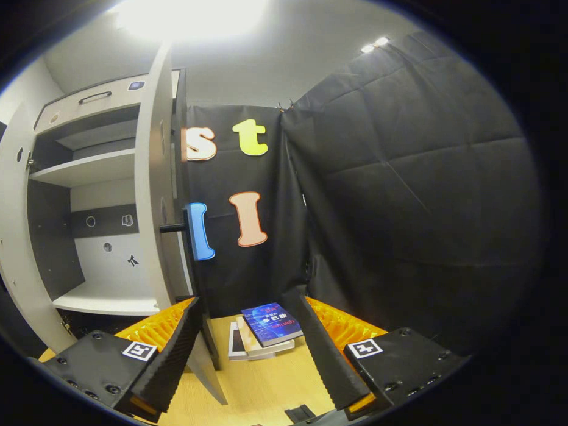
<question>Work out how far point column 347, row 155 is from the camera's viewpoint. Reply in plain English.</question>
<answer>It's 72.3 cm away.</answer>
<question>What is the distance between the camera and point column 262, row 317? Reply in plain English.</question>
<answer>The depth is 67.9 cm.</answer>
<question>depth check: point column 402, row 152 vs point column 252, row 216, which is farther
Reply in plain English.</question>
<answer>Point column 252, row 216, I'd say.</answer>
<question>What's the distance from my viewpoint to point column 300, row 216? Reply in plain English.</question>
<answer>Maybe 108.2 cm.</answer>
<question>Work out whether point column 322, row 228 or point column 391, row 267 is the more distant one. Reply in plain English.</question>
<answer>Point column 322, row 228 lies farther out.</answer>
